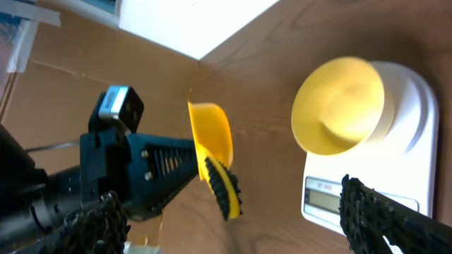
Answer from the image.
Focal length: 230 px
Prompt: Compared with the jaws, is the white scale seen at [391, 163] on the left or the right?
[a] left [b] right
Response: [b]

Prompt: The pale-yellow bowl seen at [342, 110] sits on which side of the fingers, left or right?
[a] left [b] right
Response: [b]

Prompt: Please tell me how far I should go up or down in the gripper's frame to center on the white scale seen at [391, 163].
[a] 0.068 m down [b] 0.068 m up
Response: [a]

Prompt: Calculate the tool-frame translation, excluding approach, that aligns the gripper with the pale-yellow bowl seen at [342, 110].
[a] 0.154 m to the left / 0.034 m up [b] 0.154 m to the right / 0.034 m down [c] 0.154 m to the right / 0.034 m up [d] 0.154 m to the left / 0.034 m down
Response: [b]

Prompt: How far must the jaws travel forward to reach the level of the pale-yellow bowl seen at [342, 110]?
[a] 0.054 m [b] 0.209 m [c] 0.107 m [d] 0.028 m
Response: [b]

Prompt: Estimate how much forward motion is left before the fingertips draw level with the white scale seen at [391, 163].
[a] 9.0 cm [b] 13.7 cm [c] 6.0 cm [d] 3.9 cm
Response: [b]

